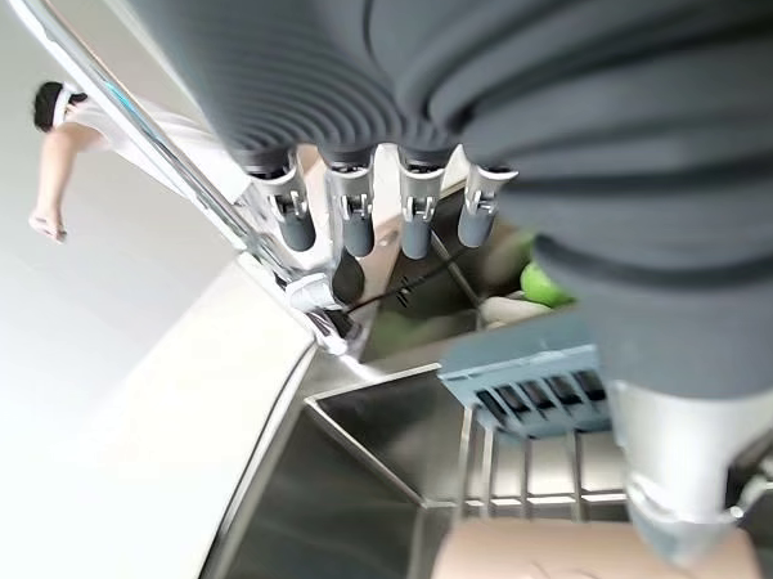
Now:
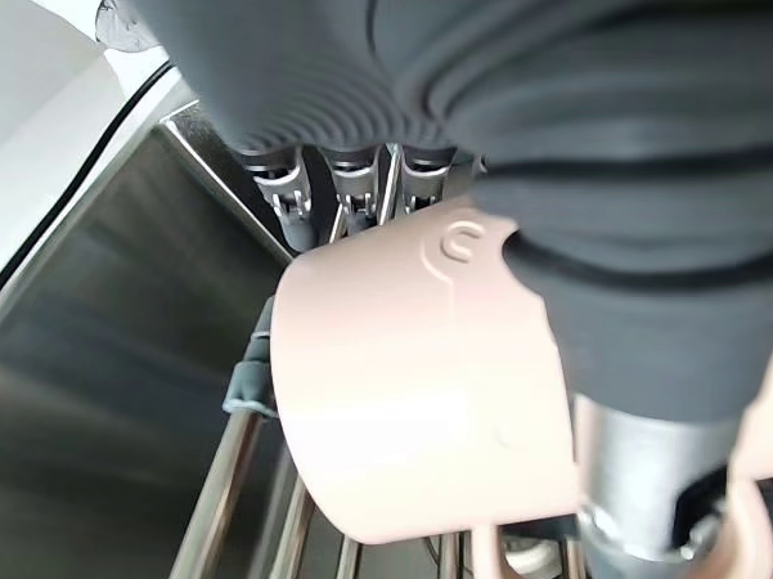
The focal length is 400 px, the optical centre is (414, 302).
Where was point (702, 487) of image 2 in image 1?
on the gripper
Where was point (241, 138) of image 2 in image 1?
on the gripper
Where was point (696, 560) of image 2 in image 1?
on the gripper
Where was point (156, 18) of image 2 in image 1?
on the gripper
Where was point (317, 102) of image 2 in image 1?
on the gripper
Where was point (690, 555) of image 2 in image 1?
on the gripper
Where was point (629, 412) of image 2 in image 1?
on the gripper
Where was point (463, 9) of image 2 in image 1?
on the gripper
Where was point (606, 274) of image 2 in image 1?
on the gripper
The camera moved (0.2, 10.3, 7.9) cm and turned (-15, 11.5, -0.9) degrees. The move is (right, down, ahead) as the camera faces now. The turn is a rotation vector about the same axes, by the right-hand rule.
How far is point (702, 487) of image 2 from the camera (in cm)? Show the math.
In image 1: it moves with the camera, so can't triangulate
Depth ~ 7.0 cm
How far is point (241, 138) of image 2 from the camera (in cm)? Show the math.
In image 1: it moves with the camera, so can't triangulate
Depth ~ 9.1 cm
